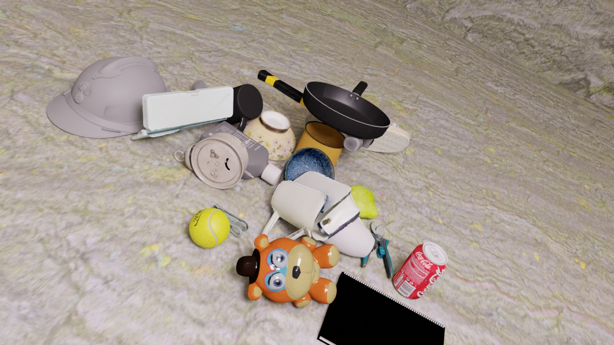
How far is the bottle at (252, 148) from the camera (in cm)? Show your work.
Edge pixels: (213, 126), (276, 183)
Actual span ~ 17.5 cm
Span in pixels = sqrt((276 - 213)**2 + (183 - 126)**2) = 85 px
Focal length ~ 440 px
Depth = focal length * actual span / span in pixels = 440 * 17.5 / 85 = 90.6 cm
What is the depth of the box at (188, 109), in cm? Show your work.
Edge pixels: (131, 138), (233, 89)
Actual span ~ 22.8 cm
Span in pixels = sqrt((233 - 131)**2 + (138 - 89)**2) = 113 px
Depth = focal length * actual span / span in pixels = 440 * 22.8 / 113 = 88.8 cm
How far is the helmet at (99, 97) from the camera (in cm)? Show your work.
Edge pixels: (46, 114), (167, 90)
Actual span ~ 24.6 cm
Span in pixels = sqrt((167 - 46)**2 + (114 - 90)**2) = 123 px
Depth = focal length * actual span / span in pixels = 440 * 24.6 / 123 = 88.0 cm
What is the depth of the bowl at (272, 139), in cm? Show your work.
Edge pixels: (250, 120), (287, 159)
Actual span ~ 12.3 cm
Span in pixels = sqrt((287 - 250)**2 + (159 - 120)**2) = 54 px
Depth = focal length * actual span / span in pixels = 440 * 12.3 / 54 = 100.2 cm
